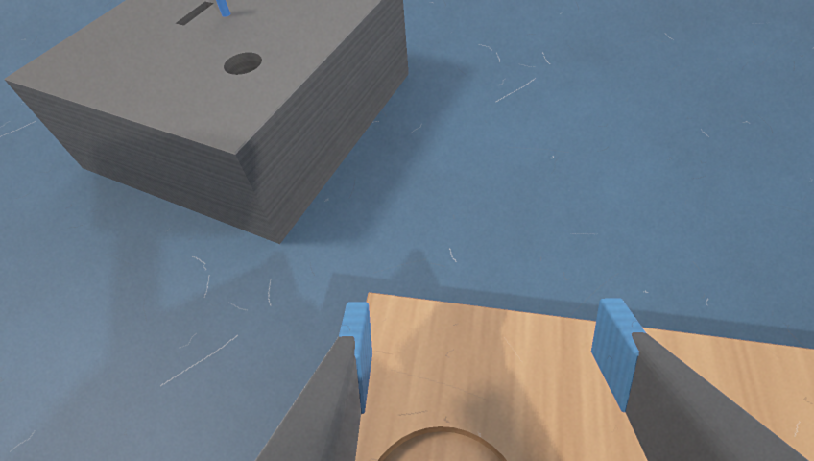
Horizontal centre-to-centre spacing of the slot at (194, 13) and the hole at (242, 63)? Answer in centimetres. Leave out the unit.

6

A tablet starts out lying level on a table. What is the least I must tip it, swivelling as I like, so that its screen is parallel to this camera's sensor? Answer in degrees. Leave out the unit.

37

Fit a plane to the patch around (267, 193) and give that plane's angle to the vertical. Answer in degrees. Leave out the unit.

0

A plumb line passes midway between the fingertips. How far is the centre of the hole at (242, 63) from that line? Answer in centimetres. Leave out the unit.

16

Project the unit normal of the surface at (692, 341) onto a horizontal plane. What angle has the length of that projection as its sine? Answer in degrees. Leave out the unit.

0

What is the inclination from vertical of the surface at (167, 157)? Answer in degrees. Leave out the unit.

0

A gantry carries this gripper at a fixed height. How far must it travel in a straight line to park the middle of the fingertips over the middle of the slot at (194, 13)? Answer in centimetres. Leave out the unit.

22

